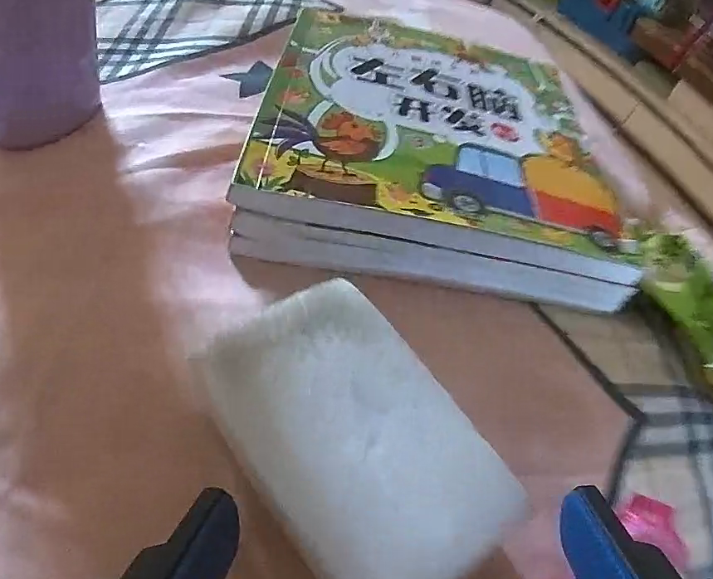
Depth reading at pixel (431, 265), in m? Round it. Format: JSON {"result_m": 0.16}
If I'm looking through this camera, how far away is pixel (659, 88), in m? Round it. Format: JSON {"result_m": 0.96}
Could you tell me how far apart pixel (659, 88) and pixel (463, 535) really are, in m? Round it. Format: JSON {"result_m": 1.20}
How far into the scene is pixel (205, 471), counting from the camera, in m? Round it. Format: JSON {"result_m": 0.12}
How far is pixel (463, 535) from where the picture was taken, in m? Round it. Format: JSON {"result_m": 0.10}
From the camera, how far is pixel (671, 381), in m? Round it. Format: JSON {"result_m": 0.16}
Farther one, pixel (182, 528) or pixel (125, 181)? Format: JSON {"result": "pixel (125, 181)"}
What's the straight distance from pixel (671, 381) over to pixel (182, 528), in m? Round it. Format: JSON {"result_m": 0.17}
